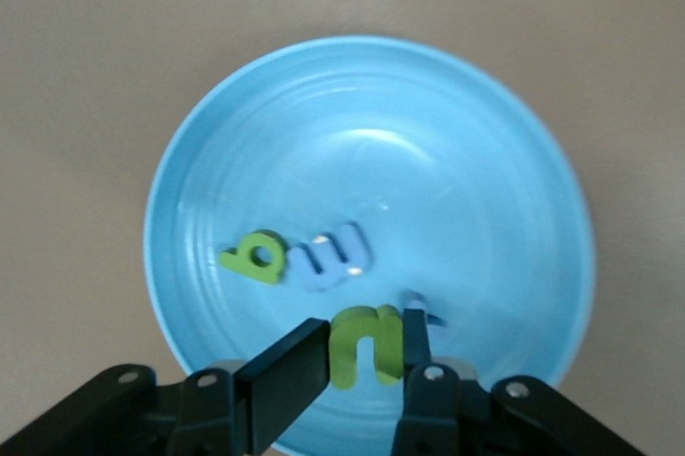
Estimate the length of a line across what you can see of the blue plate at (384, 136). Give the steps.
Actual span ≈ 19.2 cm
Edges: (149, 197), (588, 220)
Span in the image = sqrt((588 - 149)^2 + (220 - 197)^2) = 440 px
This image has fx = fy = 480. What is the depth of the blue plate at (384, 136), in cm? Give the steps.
Depth = focal length * actual span / span in the image = 480 * 19.2 / 440 = 20.9 cm
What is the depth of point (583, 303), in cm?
20.2
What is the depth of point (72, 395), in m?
0.102
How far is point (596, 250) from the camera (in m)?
0.226
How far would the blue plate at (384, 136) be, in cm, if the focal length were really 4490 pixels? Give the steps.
Depth = focal length * actual span / span in the image = 4490 * 19.2 / 440 = 195.9 cm
